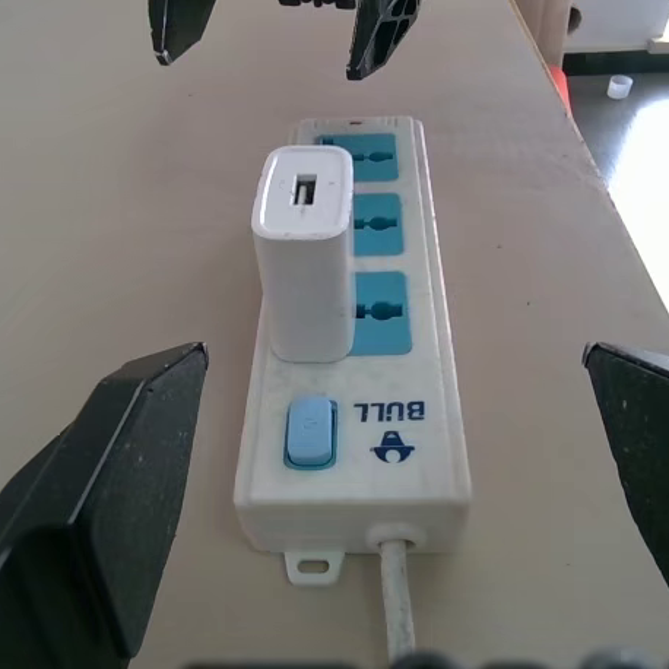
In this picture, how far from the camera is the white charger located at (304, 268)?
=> 13.2 centimetres
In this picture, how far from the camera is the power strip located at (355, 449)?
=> 14.1 centimetres
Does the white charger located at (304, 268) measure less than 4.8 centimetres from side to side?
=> Yes
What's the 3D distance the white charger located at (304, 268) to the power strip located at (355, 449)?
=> 4.6 centimetres
